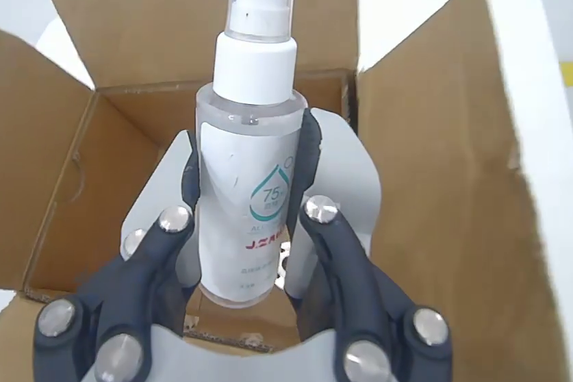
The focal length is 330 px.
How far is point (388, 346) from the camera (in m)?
0.061
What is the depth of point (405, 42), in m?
0.240
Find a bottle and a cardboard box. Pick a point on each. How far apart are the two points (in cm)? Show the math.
Bottle: pixel (249, 112), depth ≈ 10.4 cm
Cardboard box: pixel (42, 162), depth ≈ 33.7 cm
Offset in the image plane ≈ 21.3 cm
Depth offset = 33.7 - 10.4 = 23.3 cm
Total distance = √(offset in the image plane² + depth offset²) = √(21.3² + 23.3²) = 31.6 cm
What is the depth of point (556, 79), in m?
0.393
